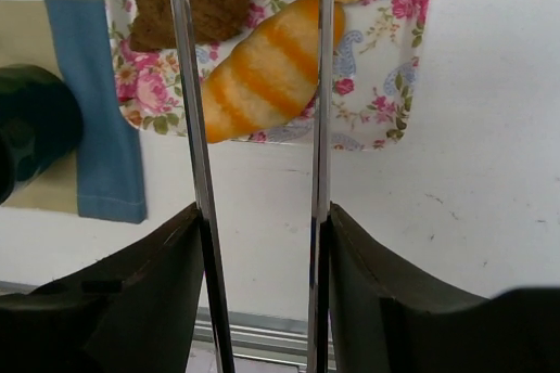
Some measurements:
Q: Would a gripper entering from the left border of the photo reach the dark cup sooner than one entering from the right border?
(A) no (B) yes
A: (B) yes
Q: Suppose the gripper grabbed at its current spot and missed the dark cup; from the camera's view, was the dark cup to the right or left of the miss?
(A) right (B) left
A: (B) left
